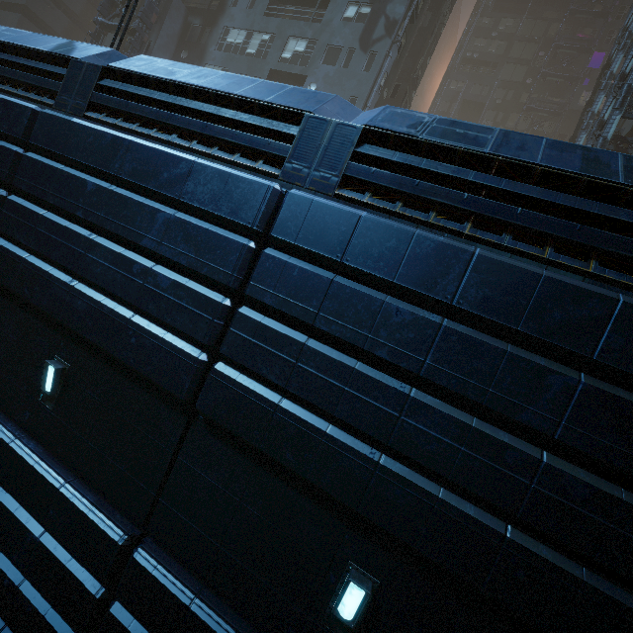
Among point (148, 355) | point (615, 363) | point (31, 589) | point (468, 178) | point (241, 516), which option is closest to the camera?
point (615, 363)

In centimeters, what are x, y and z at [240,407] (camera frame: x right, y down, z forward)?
(-108, 131, 454)

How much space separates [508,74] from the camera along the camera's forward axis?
134 feet

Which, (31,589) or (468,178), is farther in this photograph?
(31,589)

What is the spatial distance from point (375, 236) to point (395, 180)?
1.10 meters

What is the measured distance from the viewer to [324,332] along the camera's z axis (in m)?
4.30

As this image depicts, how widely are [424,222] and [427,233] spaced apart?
0.55m

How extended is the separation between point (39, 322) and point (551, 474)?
28.2ft

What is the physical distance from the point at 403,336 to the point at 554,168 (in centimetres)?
296

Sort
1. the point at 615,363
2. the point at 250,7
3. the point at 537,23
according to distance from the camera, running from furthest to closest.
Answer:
the point at 537,23 → the point at 250,7 → the point at 615,363

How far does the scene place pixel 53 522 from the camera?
5.37 m

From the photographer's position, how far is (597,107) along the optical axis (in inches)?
882

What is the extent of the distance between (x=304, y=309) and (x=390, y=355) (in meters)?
1.31

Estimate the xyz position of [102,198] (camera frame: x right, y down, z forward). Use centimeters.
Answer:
(-386, -213, 571)

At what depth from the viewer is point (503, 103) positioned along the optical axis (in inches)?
1597

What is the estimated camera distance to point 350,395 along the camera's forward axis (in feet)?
13.4

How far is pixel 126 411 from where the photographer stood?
212 inches

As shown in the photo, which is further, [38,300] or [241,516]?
[38,300]

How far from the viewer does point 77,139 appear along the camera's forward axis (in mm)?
6035

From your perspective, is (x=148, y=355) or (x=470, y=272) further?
(x=148, y=355)

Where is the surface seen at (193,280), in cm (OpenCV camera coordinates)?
(-203, -60, 523)

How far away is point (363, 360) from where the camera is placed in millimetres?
4297

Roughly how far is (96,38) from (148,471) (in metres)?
33.1
